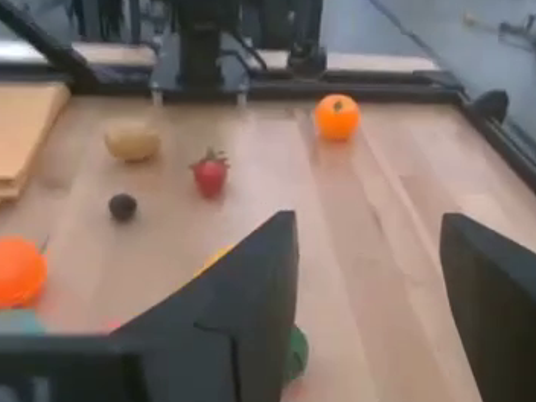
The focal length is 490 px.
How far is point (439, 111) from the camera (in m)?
0.700
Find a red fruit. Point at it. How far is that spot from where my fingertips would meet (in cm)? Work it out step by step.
Where the fingertips would meet: pixel (361, 242), depth ≈ 10.9 cm
Red fruit: pixel (209, 168), depth ≈ 46.9 cm
Ahead = object depth - fingertip depth = 46.9 - 10.9 = 36.0 cm
Right of the fingertips ≈ -11.0 cm
Down from the fingertips ≈ -0.9 cm
Distance = √(ahead² + right² + down²) = √(36.0² + (-11.0)² + (-0.9)²) = 37.7 cm
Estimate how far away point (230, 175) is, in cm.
51.0
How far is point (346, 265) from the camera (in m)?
0.413
